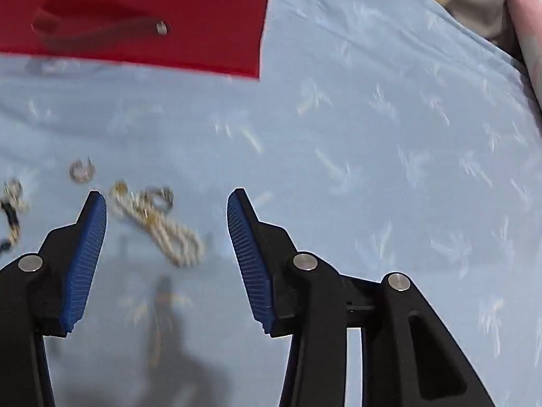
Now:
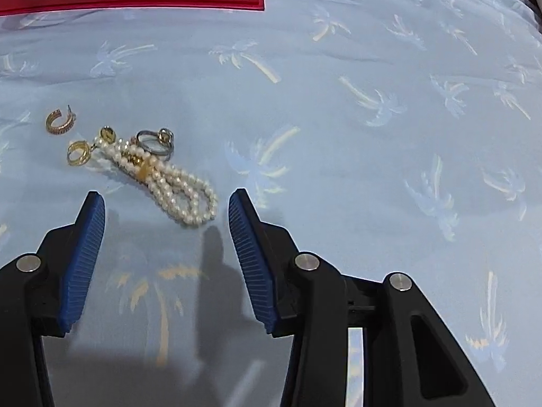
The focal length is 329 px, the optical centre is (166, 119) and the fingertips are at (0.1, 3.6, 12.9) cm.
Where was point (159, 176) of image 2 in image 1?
[160, 226]
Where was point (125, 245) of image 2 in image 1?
[132, 276]
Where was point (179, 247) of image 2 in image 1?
[174, 281]
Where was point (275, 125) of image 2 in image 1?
[255, 191]
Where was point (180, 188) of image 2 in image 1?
[176, 237]
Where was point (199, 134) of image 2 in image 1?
[194, 194]
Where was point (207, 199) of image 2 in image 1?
[196, 247]
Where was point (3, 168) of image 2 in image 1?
[32, 207]
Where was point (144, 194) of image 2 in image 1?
[149, 240]
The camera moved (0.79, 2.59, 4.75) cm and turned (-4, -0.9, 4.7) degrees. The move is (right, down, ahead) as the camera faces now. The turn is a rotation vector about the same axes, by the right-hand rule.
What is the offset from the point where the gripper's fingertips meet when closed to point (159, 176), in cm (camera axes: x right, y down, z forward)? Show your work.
In image 1: (160, 226)
Lens distortion: too large to triangulate
Estimated depth ≈ 15.4 cm
Right of the camera = (x − centre x) × depth ÷ focal length = (159 − 166) × 15.4 ÷ 329 = -0.3 cm
Down from the camera = (y − centre y) × depth ÷ focal length = (176 − 119) × 15.4 ÷ 329 = 2.7 cm
Offset = (right, down, depth) − fingertips = (-0.3, 2.7, 15.4) − (0.1, 3.6, 12.9) = (-0.4, -0.9, 2.5) cm
Would closing now pinch that exact spot? no
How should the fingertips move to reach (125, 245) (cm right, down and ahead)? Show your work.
In image 1: (132, 276)
Lens distortion: significant, but it mostly cancels in the depth
With the camera's turn undone = (132, 276) rotated by (4, 0.9, -4.7) degrees = (150, 250)
Shift in x = 150 − 125 = 25 px
Pixels from centre = 150 − 166 = -16 px
Depth = (focal length × move right − pixels from centre × move ahead) ÷ shift = (329 × 0.79 − (-16) × 4.75) ÷ 25 = (259.91 − (-76)) ÷ 25 = 335.91 ÷ 25 = 13.4 cm
Right of the camera ≈ -1.8 cm
Down from the camera ≈ 5.4 cm
Offset = (right, down, depth) − fingertips = (-1.8, 5.4, 13.4) − (0.1, 3.6, 12.9) = (-1.9, 1.8, 0.5) cm
Would closing now pinch that exact spot? no
